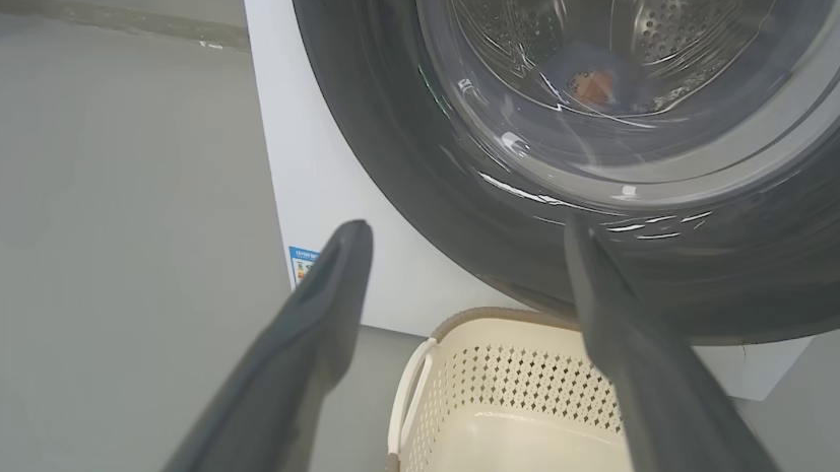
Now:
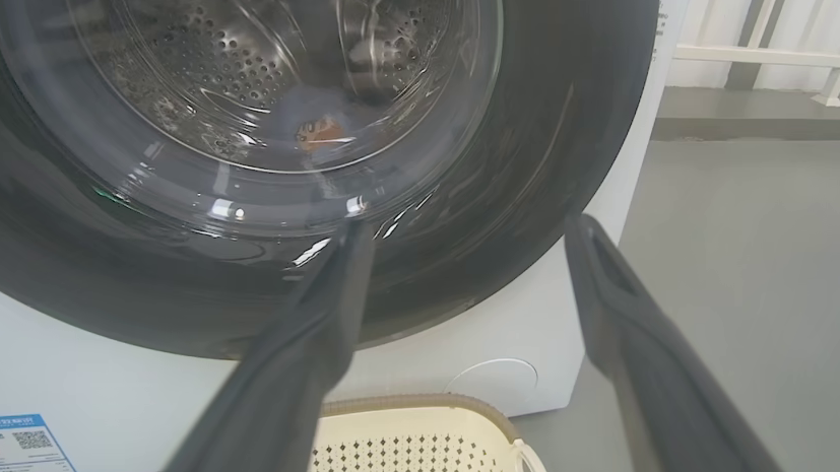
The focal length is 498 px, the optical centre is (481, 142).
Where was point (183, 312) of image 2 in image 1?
[476, 203]
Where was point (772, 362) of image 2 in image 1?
out of view
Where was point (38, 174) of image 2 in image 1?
[408, 72]
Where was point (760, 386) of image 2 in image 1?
out of view
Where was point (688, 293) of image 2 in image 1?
out of view
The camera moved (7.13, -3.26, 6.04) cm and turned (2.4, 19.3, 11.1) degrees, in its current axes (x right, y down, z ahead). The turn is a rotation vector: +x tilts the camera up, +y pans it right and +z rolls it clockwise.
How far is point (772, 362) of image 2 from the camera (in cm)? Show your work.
Same point in image 1: out of view, so can't triangulate
Depth ≈ 66.1 cm
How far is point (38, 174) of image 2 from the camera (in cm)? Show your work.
Same point in image 1: (408, 72)
Lens distortion: too large to triangulate
Depth ≈ 27.6 cm
